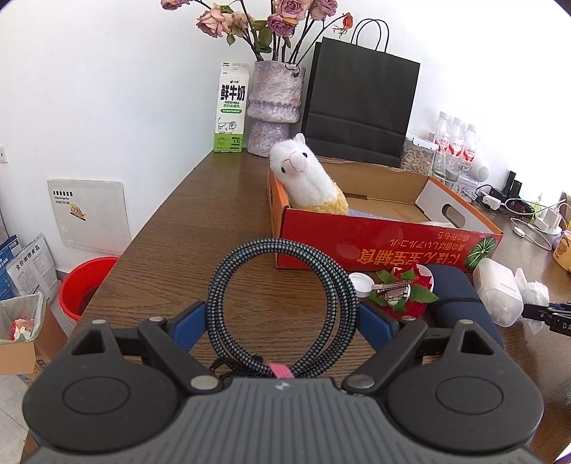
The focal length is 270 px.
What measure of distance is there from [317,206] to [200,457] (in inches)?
10.62

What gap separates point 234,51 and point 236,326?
700 mm

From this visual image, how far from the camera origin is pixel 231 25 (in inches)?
16.59

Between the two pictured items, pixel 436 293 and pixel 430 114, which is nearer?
pixel 436 293

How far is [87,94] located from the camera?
61.2 centimetres

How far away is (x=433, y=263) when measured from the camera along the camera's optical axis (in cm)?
30.0

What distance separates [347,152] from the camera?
627 mm

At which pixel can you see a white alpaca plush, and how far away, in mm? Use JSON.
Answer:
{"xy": [307, 178], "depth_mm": 271}

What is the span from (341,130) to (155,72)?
0.56 m

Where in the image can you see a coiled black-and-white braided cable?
(282,247)

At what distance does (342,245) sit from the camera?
0.879ft

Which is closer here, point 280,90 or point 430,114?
point 280,90

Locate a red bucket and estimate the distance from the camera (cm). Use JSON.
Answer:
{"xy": [86, 282], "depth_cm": 83.6}

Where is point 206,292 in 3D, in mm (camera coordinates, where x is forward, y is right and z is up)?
(239, -71, -50)

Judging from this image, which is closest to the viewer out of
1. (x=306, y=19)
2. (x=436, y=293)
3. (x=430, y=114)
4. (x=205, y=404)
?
(x=205, y=404)

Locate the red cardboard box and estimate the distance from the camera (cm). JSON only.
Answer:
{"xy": [375, 246], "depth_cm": 27.4}

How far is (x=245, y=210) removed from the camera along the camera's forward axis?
389 millimetres

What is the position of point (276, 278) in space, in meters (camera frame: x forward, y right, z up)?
(0.270, -0.007, -0.040)

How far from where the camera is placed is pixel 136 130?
0.70 m

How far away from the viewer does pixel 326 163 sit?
453 millimetres
